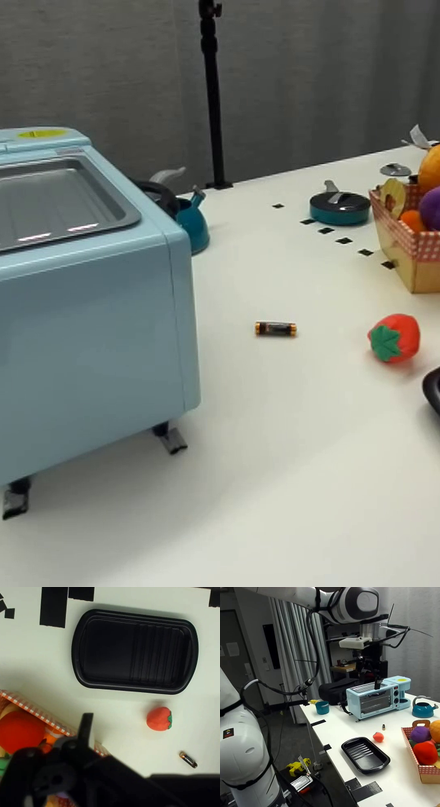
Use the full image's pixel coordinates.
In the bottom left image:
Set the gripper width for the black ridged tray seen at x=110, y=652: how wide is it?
About 15.3 centimeters across.
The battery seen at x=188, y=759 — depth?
About 56.8 centimeters from the camera.
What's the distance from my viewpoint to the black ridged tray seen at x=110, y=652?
Depth: 49.0 centimeters.
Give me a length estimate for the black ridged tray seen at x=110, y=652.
Somewhere around 25.6 centimeters.
